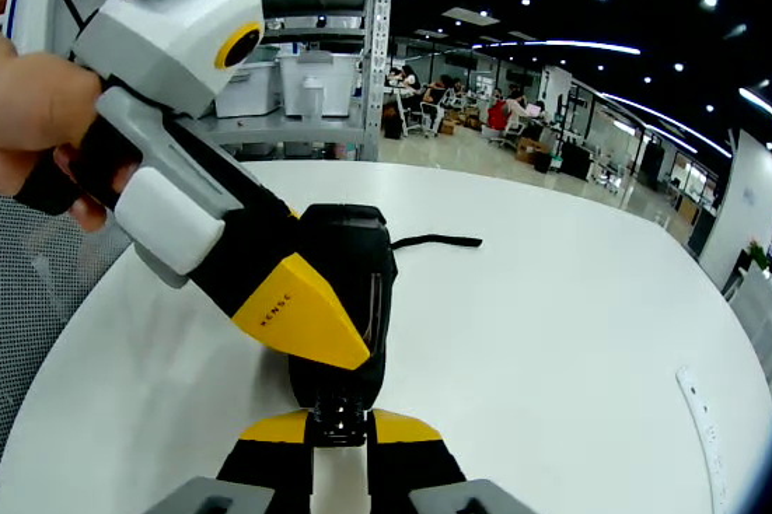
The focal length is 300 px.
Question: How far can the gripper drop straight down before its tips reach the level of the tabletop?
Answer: Approx. 2 cm.

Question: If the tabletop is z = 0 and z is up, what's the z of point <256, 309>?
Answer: Approx. 8 cm.

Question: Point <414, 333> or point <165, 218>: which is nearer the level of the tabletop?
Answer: Point <414, 333>.

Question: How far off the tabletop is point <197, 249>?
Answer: Approx. 10 cm.

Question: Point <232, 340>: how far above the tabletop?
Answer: Approx. 0 cm.

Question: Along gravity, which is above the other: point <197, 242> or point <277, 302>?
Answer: Point <197, 242>.

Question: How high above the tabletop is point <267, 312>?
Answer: Approx. 8 cm.

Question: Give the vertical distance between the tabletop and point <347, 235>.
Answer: Approx. 9 cm.

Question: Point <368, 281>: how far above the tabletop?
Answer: Approx. 7 cm.

